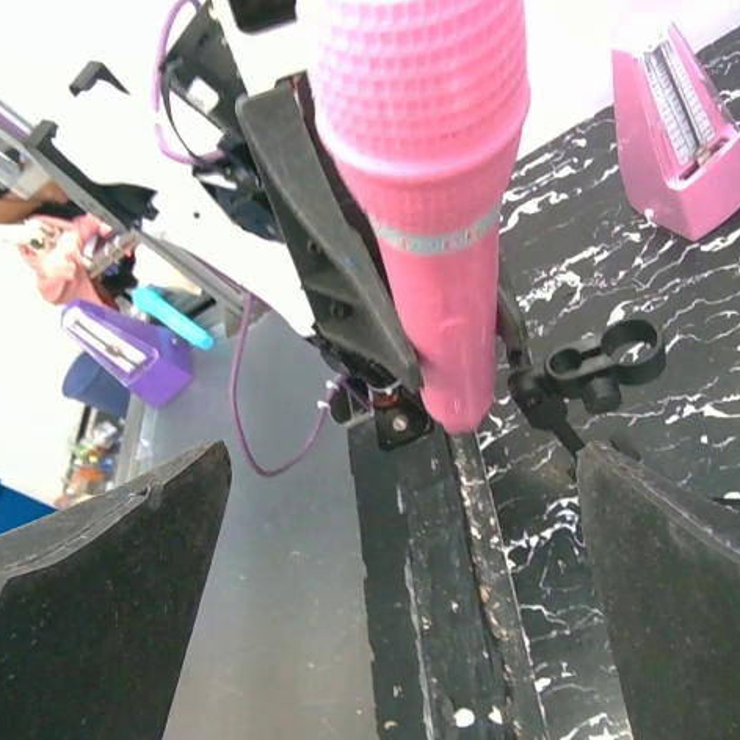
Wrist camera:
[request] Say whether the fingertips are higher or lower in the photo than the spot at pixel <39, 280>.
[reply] lower
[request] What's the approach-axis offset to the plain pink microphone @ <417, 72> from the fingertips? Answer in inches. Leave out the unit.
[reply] 0.9
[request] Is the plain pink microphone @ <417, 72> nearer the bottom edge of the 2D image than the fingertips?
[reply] no
